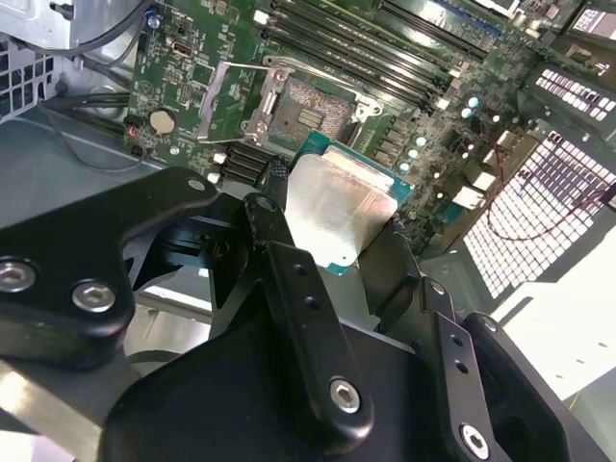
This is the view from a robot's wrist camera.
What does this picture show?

It shows a black gripper holding a computer processor near an open socket on a green motherboard inside a metal case.

Range to the point at x=242, y=96? Give it in inches. Format: JSON

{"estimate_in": 12}

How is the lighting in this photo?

The scene is brightly lit, with very bright patches on the right side.

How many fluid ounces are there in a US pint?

There are 16 US fluid ounces in a US pint.

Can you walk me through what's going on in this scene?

A black robotic gripper is holding a square processor chip with a metallic top and a green edge. Behind it is a green circuit board with an open socket, long slots and many small components, set inside a metal computer case. Cables and perforated metal panels can be seen around the edges.

